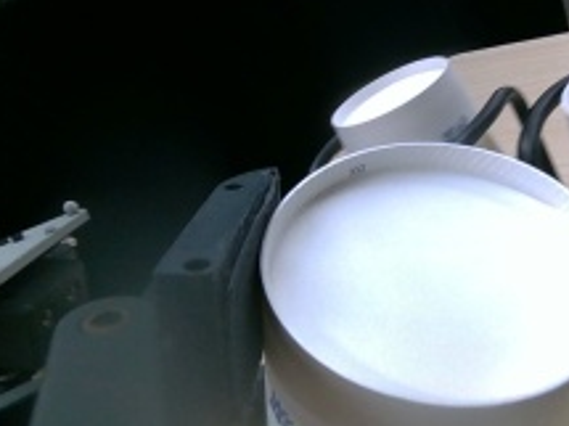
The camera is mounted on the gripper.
- Quick one: depth of the spot at pixel 287,300?
A) 0.111 m
B) 0.079 m
C) 0.057 m
- B)
- I'm trying to figure out if the spot at pixel 350,189 or the spot at pixel 400,101 is closer to the camera. Which?
A) the spot at pixel 350,189
B) the spot at pixel 400,101
- A)
- Say which is more distant from the camera: the spot at pixel 363,390 or the spot at pixel 543,62.
A) the spot at pixel 363,390
B) the spot at pixel 543,62
- B)
- Can you estimate how far the spot at pixel 350,189 is from the spot at pixel 363,390?
A) 0.007 m
B) 0.012 m
C) 0.021 m
D) 0.036 m
- D)
- Depth reading at the spot at pixel 525,300?
A) 0.325 m
B) 0.076 m
C) 0.158 m
D) 0.671 m
- B)
- how far away is the spot at pixel 131,321 from the spot at pixel 400,101
A) 0.072 m
B) 0.160 m
C) 0.107 m
- B)
